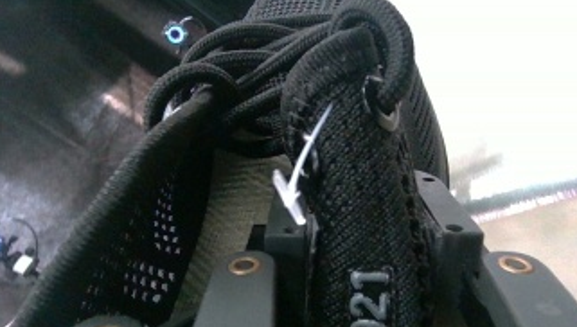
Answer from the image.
Looking at this photo, what's the depth of pixel (446, 286), in meters?
Answer: 0.075 m.
i need the depth for pixel (407, 70)
In meters, please.
Answer: 0.077 m.
What is the depth value of pixel (263, 53), in meters?
Answer: 0.107 m.
Which is nearer to the camera, would you say: pixel (308, 302) or pixel (545, 135)?
Answer: Pixel (308, 302).
how far away is pixel (405, 198) from the camera in this shot
In meters, please.
Answer: 0.076 m.
what depth is pixel (42, 265) at
In meters, please.
Answer: 1.105 m.
Give the 3D distance separating pixel (308, 302) and pixel (405, 198). In meters, please.
Answer: 0.028 m.
